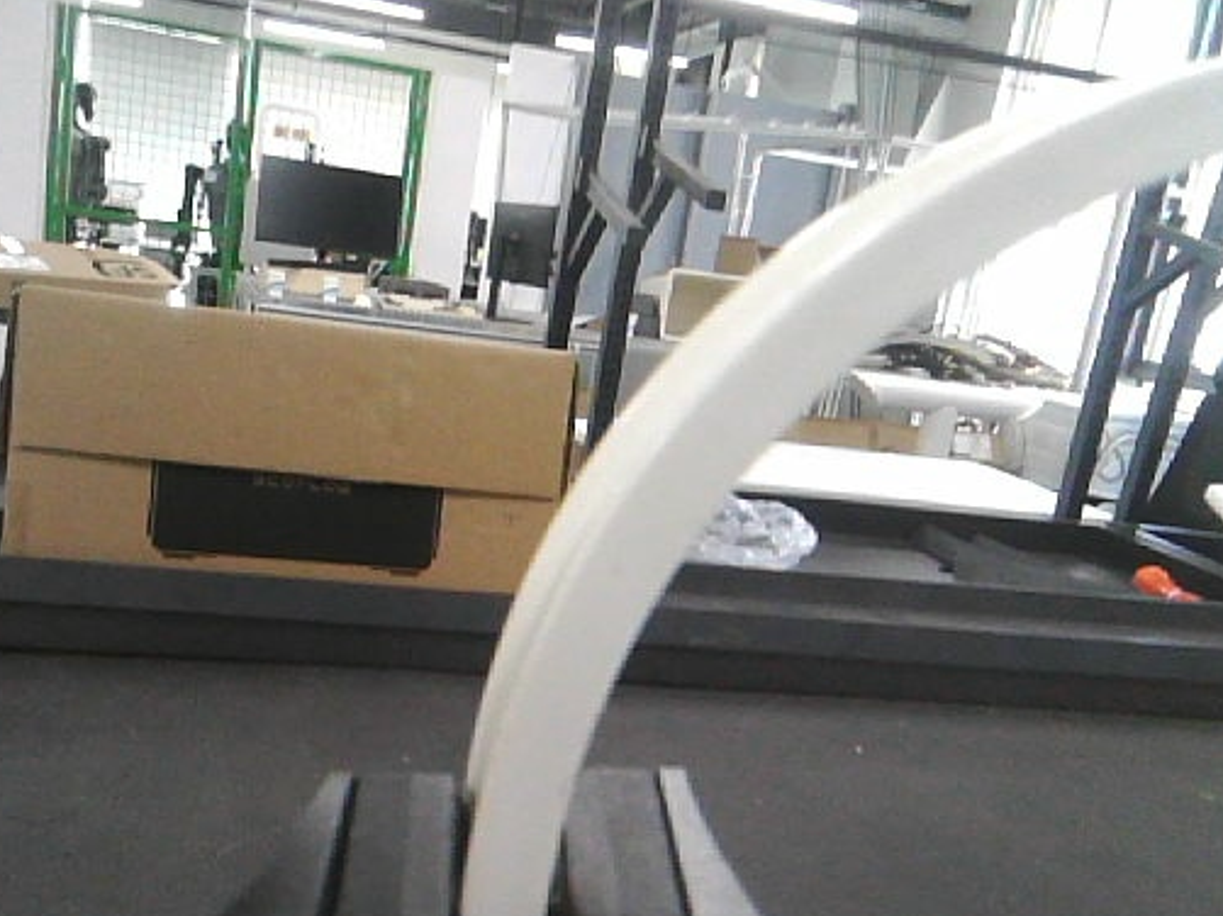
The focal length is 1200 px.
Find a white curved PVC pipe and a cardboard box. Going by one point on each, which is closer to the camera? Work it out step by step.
White curved PVC pipe: at (868, 264), depth ≈ 8.4 cm
Cardboard box: at (193, 439), depth ≈ 96.3 cm
Compare the depths: 8.4 < 96.3
Closer: white curved PVC pipe
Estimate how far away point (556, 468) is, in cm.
103.6
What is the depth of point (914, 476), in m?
2.64
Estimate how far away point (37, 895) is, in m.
0.66
